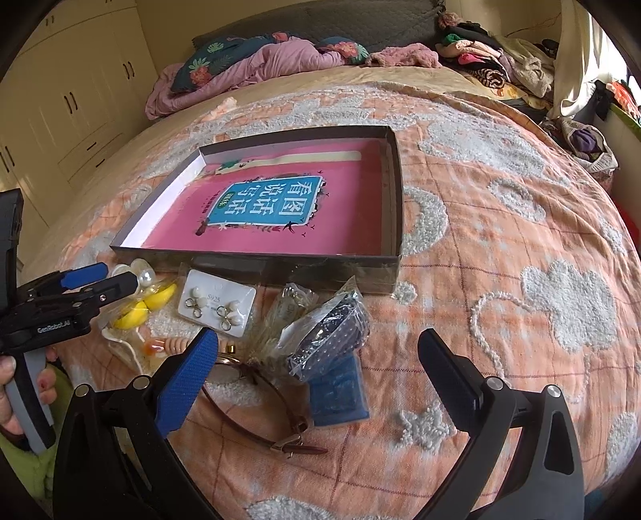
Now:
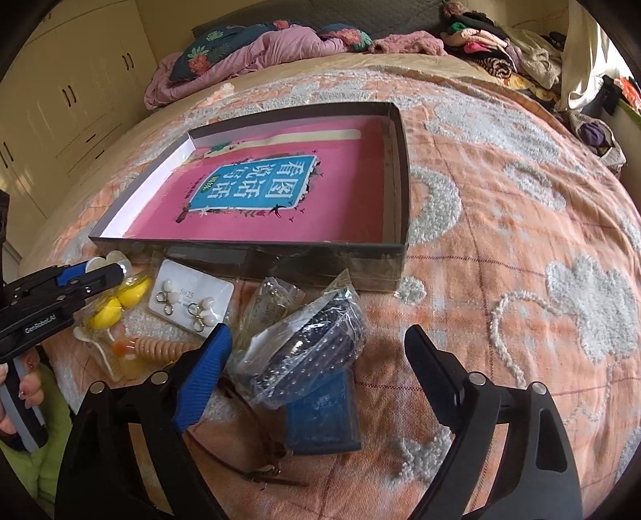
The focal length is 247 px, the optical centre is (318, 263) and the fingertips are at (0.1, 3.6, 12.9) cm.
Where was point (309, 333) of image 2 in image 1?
[327, 324]
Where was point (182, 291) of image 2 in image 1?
[209, 296]
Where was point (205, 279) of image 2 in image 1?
[230, 285]
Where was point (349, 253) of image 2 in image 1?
[356, 263]
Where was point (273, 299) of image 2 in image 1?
[294, 301]
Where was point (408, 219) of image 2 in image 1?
[401, 234]
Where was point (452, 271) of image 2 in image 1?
[439, 276]
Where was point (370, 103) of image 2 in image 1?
[369, 126]
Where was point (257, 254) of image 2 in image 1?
[277, 264]
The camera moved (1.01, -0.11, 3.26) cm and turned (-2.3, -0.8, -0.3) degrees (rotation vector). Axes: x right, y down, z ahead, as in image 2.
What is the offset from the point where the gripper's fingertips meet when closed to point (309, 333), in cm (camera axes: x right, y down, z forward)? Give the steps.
Same point in image 1: (327, 324)
Lens distortion: small
With the camera's turn undone = (327, 324) rotated by (2.3, 0.8, 0.3) degrees = (330, 314)
Disparity in x = 330 - 309 = 21 px
Pixels from centre = 330 - 318 = 12 px
Depth = (focal length · move right - pixels from centre · move ahead) / disparity = (247 · 1.01 - 12 · 3.26) / 21 = (249.47 - 39.12) / 21 = 210.35 / 21 = 10.0 cm
Right of the camera = (x - centre x) · depth / focal length = (309 - 318) · 10.0 / 247 = -0.4 cm
Down from the camera = (y - centre y) · depth / focal length = (333 - 263) · 10.0 / 247 = 2.8 cm
From the fingertips = (right, down, depth) - fingertips = (-0.4, 2.8, 10.0) - (0.1, 3.6, 12.9) = (-0.5, -0.8, -2.9) cm
If I closed now, would that point be between the fingertips? maybe
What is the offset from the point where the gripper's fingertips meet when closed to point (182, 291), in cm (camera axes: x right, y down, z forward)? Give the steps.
Same point in image 1: (209, 296)
Lens distortion: too large to triangulate
Depth by eye ≈ 14.7 cm
Right of the camera ≈ -9.2 cm
Down from the camera ≈ 1.9 cm
From the fingertips = (right, down, depth) - fingertips = (-9.2, 1.9, 14.7) - (0.1, 3.6, 12.9) = (-9.3, -1.7, 1.8) cm
If I closed now, would that point be between the fingertips? no
